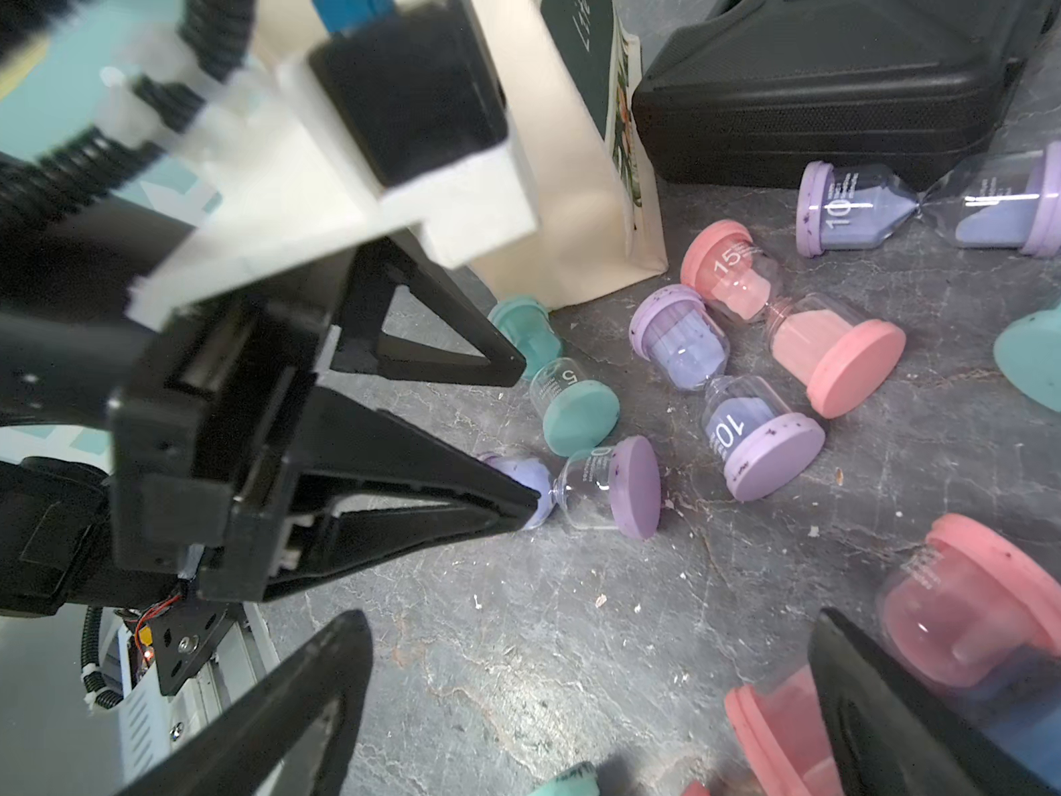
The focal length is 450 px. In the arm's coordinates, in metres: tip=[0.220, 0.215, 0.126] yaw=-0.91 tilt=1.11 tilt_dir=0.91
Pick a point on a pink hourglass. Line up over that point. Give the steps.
Pink hourglass: at (976, 613)
Where the gripper would land: (722, 678)
Error right in the image ≈ 0.085 m
Error up in the image ≈ 0.013 m
Image right, in the arm's axes = (cos(yaw), sin(yaw)) = (cos(-0.91), sin(-0.91)) = (0.614, -0.790)
Image up, in the arm's axes = (-sin(yaw), cos(yaw)) = (0.790, 0.614)
Move = error right × image right + error up × image up = 0.085 × (0.614, -0.790) + 0.013 × (0.790, 0.614) = (0.062, -0.059) m
Target = tip + move = (0.220, 0.215) + (0.062, -0.059) = (0.282, 0.156) m
Length of the move = √(0.062² + (-0.059)²) = 0.086 m
Already lined up (within 0.02 m)? 0.086 ≥ 0.02, so no
